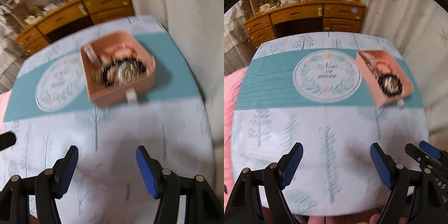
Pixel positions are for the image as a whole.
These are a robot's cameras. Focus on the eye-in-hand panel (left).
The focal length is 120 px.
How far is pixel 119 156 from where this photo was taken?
0.196 meters

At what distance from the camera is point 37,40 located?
89.8 centimetres

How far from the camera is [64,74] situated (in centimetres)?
32.0

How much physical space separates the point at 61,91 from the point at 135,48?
21.5 cm

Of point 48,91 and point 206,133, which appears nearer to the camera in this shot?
point 206,133

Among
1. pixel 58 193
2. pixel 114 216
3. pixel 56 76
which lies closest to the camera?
pixel 58 193

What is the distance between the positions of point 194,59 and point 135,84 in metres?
0.160

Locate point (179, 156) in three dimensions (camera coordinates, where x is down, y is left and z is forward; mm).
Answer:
(72, -111, 166)

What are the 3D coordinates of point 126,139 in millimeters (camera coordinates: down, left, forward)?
(47, -25, 204)

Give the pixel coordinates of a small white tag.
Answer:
[131, 95]

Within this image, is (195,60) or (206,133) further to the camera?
(195,60)

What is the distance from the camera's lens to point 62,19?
0.743 metres

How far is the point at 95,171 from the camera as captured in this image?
19.6 centimetres

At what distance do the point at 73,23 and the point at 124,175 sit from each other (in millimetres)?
1172

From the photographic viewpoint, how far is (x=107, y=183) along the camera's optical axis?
18.2 cm

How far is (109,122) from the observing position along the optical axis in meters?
0.224

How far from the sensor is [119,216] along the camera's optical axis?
0.152m

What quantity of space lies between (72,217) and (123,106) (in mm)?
255
